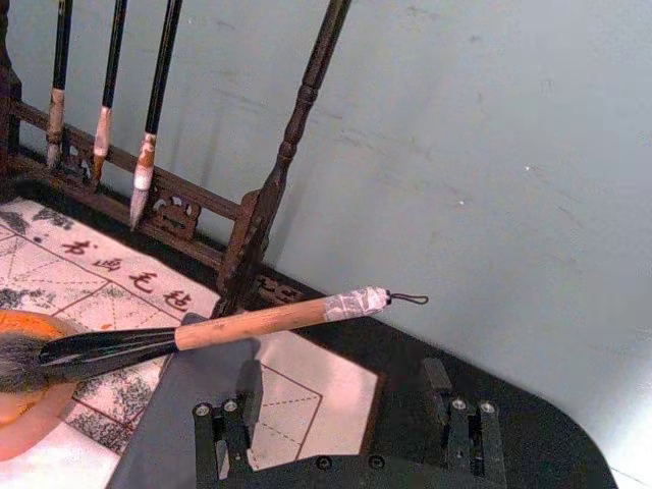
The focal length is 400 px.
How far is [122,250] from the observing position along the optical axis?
1.263ft

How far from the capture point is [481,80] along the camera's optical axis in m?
0.344

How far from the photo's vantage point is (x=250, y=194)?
30.0 centimetres

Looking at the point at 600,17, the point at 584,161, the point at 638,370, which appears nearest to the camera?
the point at 600,17

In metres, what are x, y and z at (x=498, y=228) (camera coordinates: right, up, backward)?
(0.168, 0.016, -0.385)

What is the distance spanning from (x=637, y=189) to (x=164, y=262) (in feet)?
1.417

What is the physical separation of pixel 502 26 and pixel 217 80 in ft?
0.885

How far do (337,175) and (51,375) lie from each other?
0.290 m

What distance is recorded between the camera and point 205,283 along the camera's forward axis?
1.270 feet

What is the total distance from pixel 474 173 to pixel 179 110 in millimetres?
314

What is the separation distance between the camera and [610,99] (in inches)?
12.71

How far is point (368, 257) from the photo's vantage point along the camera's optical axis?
43.2cm

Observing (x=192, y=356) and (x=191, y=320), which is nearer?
(x=192, y=356)

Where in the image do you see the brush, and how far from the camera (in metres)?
[256,322], 0.211 metres

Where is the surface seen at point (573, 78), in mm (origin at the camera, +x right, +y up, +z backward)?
(204, 136, -325)

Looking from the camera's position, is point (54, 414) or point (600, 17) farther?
point (600, 17)

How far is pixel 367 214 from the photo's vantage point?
1.366 feet

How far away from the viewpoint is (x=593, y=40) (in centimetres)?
31.2
